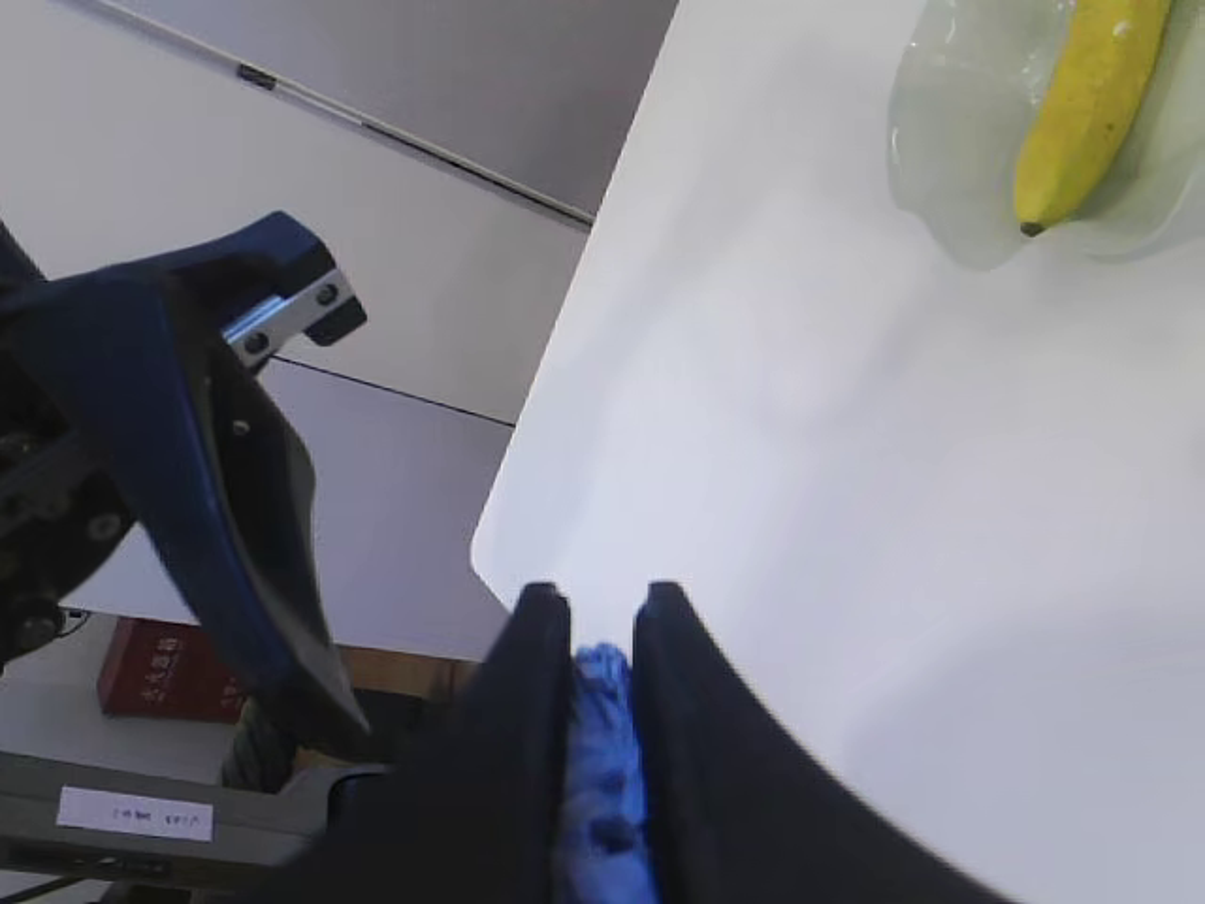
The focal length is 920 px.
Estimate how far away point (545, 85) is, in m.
1.441
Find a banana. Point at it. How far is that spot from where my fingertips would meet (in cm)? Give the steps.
Where the fingertips would meet: at (597, 610), depth ≈ 12.1 cm
Banana: at (1083, 96), depth ≈ 43.4 cm
Forward = object depth - fingertip depth = 43.4 - 12.1 = 31.3 cm
Right of the fingertips ≈ 22.3 cm
Down from the fingertips ≈ -17.4 cm
Straight-line distance = sqrt(forward^2 + right^2 + down^2) = sqrt(31.3^2 + 22.3^2 + (-17.4)^2) = 42.2 cm
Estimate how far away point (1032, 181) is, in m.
0.440
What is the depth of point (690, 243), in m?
0.747
